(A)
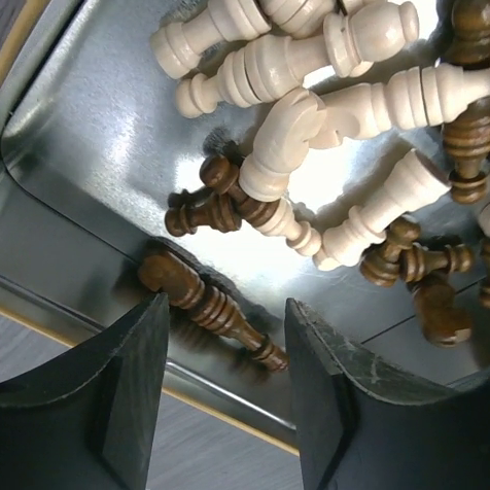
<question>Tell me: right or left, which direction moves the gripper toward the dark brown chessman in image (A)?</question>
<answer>Left.</answer>
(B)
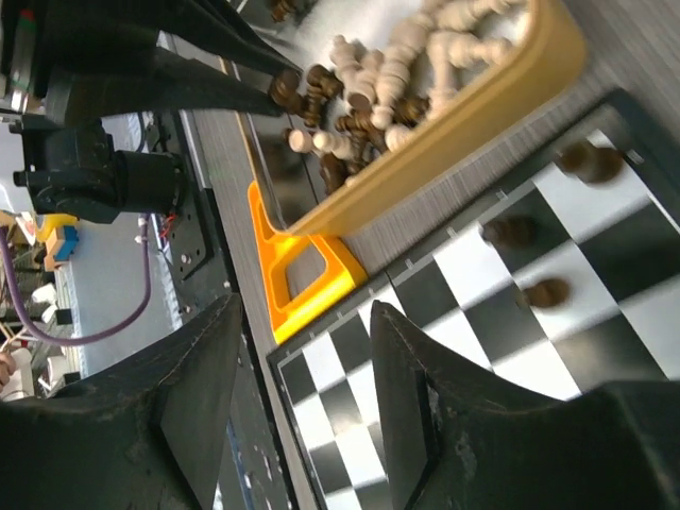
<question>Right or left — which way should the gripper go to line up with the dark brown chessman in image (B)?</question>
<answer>Right.</answer>
